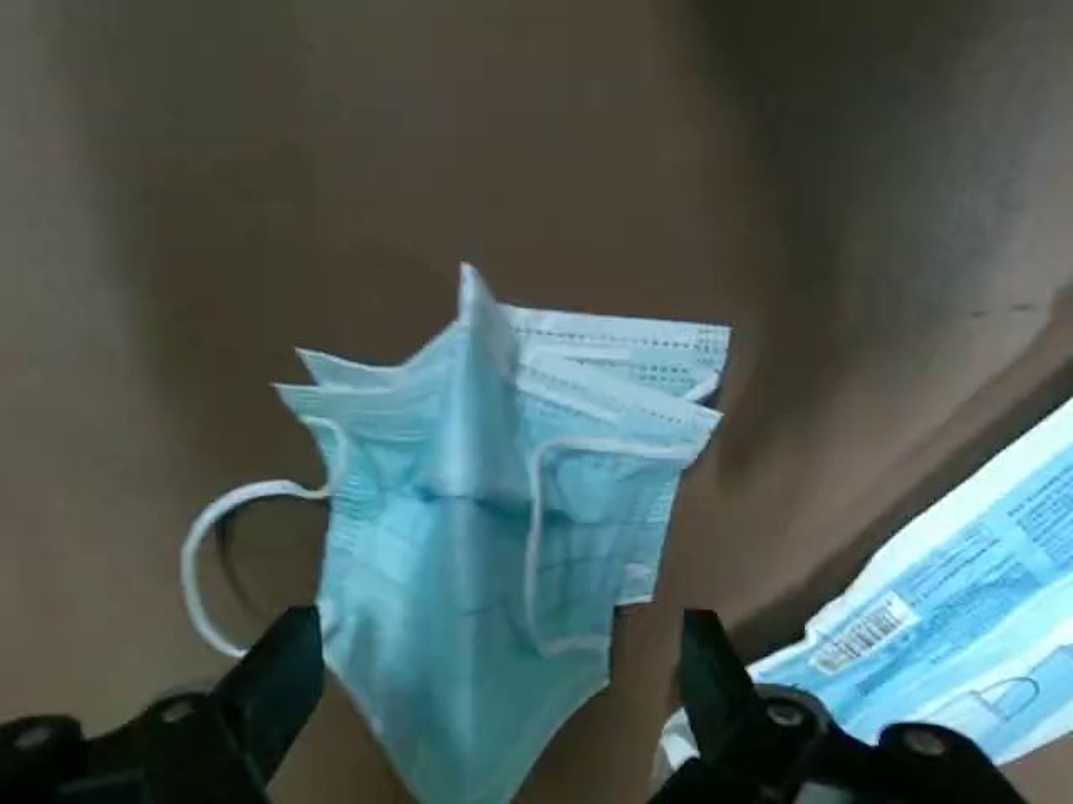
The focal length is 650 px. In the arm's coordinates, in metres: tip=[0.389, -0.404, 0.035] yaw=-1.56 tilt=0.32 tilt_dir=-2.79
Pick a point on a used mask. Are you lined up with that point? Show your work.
Used mask: pixel (500, 481)
Going straight down, the gripper lands at: (502, 593)
Offset right in the picture ≈ 0.001 m
Offset up in the picture ≈ 0.026 m
Picture right, in the arm's axes = (cos(yaw), sin(yaw)) = (cos(-1.56), sin(-1.56)) = (0.011, -1.000)
Picture up, in the arm's axes = (-sin(yaw), cos(yaw)) = (1.000, 0.011)
Move = offset right * picture right + offset up * picture up = 0.001 * (0.011, -1.000) + 0.026 * (1.000, 0.011) = (0.026, -0.001) m
Goal = tip + move = (0.389, -0.404) + (0.026, -0.001) = (0.415, -0.405) m
Length of the move = sqrt(0.026^2 + (-0.001)^2) = 0.026 m
Lined up (within 0.02 m)? 0.026 >= 0.02, so no
